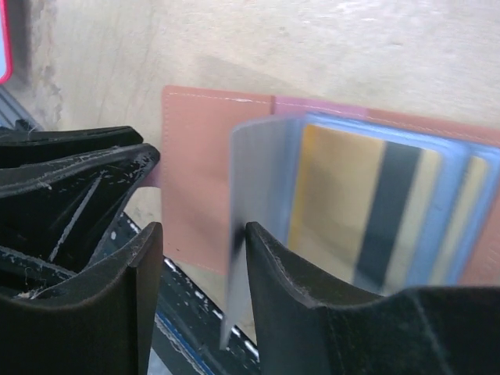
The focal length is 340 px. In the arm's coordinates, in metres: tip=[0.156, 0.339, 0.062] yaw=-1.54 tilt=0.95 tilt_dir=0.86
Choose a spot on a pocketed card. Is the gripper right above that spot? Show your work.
Pocketed card: at (381, 172)
Spot straight below the gripper: (273, 200)
Gap right in the picture: about 0.057 m
Gap up in the picture: about 0.028 m
Picture right, in the arm's axes = (cos(yaw), sin(yaw)) = (cos(-1.54), sin(-1.54)) = (0.031, -1.000)
Picture up, in the arm's axes = (-sin(yaw), cos(yaw)) = (1.000, 0.031)
Move = gap right * picture right + gap up * picture up = 0.057 * (0.031, -1.000) + 0.028 * (1.000, 0.031) = (0.030, -0.056) m
Target = tip + move = (0.156, 0.339) + (0.030, -0.056) = (0.186, 0.283) m
Distance to move = sqrt(0.030^2 + (-0.056)^2) = 0.064 m
Lined up (within 0.02 m)? 0.064 >= 0.02, so no
